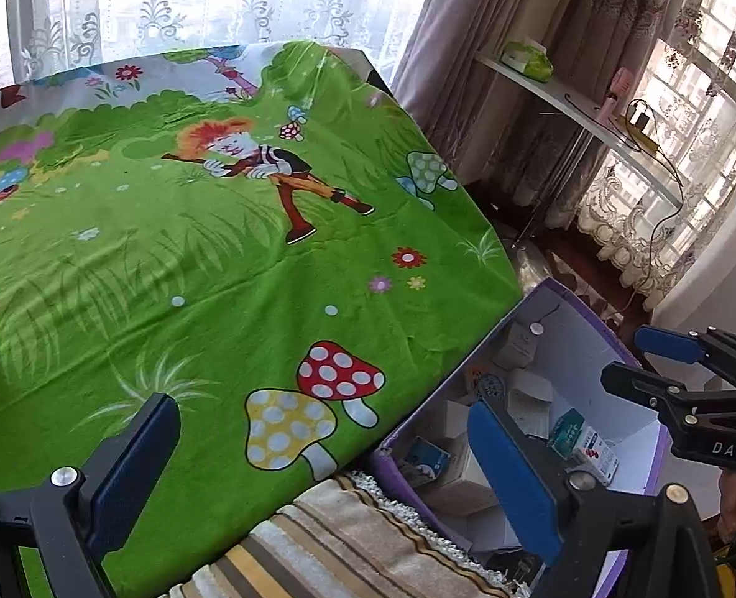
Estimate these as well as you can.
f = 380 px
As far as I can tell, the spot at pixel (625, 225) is 141.3 centimeters from the camera.
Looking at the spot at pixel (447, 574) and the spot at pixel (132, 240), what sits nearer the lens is the spot at pixel (447, 574).
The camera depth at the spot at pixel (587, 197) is 152.7 centimeters.
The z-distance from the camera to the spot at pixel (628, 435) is 39.1 centimeters.
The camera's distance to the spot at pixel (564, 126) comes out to 132.7 centimeters.
